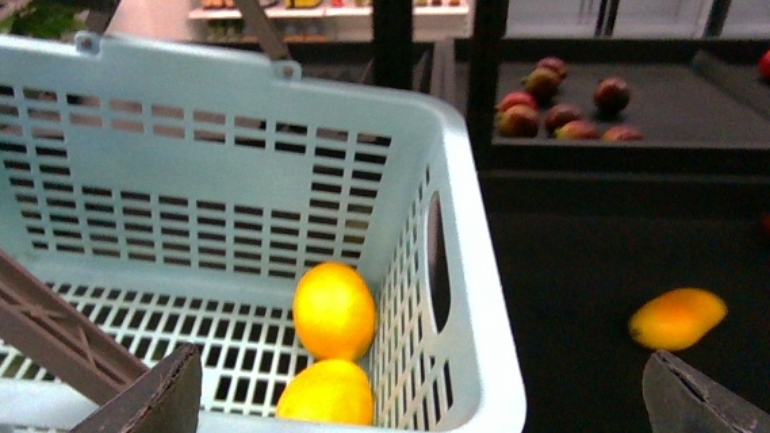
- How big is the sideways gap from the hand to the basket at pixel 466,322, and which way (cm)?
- 3.1 cm to the right
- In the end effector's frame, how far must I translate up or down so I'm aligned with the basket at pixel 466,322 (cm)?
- 8.1 cm down
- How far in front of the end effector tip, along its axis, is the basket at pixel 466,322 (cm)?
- 11.6 cm
